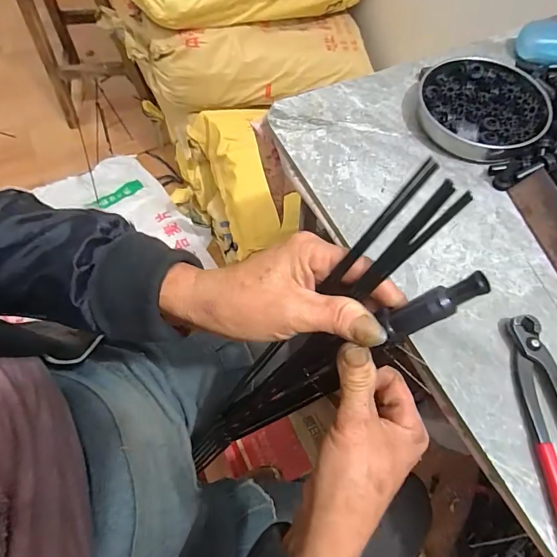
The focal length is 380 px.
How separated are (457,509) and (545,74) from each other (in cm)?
97.1

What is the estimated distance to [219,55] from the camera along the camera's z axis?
1.01m

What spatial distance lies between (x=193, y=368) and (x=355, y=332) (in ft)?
1.07

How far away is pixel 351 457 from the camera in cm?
20.9

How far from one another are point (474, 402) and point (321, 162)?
0.908 ft

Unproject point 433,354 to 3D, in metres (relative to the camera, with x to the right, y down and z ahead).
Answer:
(0.132, 0.065, 0.306)

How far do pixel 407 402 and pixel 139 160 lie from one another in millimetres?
1529

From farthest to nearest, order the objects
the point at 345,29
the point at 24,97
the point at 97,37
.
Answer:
1. the point at 24,97
2. the point at 97,37
3. the point at 345,29

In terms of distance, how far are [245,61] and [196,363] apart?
0.86m

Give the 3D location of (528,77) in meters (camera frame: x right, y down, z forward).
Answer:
(0.294, -0.234, 0.443)

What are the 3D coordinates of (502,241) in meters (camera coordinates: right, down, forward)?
(0.221, -0.035, 0.361)

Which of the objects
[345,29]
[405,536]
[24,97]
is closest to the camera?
[405,536]

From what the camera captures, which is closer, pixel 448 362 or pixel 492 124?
pixel 448 362

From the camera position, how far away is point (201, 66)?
3.331 feet

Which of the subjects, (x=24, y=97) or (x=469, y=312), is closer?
(x=469, y=312)

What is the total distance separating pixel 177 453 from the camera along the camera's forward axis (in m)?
0.40

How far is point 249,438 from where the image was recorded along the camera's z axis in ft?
3.23

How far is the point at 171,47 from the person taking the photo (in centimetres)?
99.0

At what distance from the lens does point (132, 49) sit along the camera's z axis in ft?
3.36

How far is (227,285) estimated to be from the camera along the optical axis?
0.23 meters

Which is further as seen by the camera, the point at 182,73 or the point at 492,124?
the point at 182,73

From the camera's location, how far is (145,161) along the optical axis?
5.032 feet

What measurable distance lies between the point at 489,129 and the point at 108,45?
2016 millimetres
